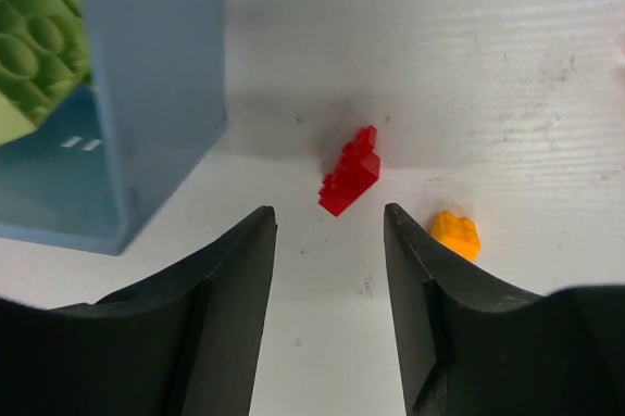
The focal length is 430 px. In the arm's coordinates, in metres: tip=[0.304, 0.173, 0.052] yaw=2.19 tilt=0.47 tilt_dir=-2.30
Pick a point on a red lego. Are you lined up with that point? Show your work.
Red lego: pixel (358, 168)
Spot straight below the gripper: (334, 195)
Offset right in the image ≈ 0.010 m
Offset up in the image ≈ 0.012 m
Image right, in the arm's axes = (cos(yaw), sin(yaw)) = (cos(2.19), sin(2.19)) = (-0.580, 0.814)
Image up, in the arm's axes = (-sin(yaw), cos(yaw)) = (-0.814, -0.580)
Move = offset right × image right + offset up × image up = 0.010 × (-0.580, 0.814) + 0.012 × (-0.814, -0.580) = (-0.016, 0.001) m
Target = tip + move = (0.304, 0.173) + (-0.016, 0.001) = (0.288, 0.174) m
Length of the move = √((-0.016)² + 0.001²) = 0.016 m
Lined up (within 0.02 m)? 0.016 < 0.02, so yes
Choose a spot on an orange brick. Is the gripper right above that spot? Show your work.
Orange brick: pixel (457, 234)
Spot straight below the gripper: (334, 195)
Offset right in the image ≈ 0.047 m
Offset up in the image ≈ -0.018 m
Image right, in the arm's axes = (cos(yaw), sin(yaw)) = (cos(2.19), sin(2.19)) = (-0.580, 0.814)
Image up, in the arm's axes = (-sin(yaw), cos(yaw)) = (-0.814, -0.580)
Move = offset right × image right + offset up × image up = 0.047 × (-0.580, 0.814) + (-0.018) × (-0.814, -0.580) = (-0.013, 0.049) m
Target = tip + move = (0.304, 0.173) + (-0.013, 0.049) = (0.291, 0.222) m
Length of the move = √((-0.013)² + 0.049²) = 0.051 m
Lined up (within 0.02 m)? 0.051 ≥ 0.02, so no
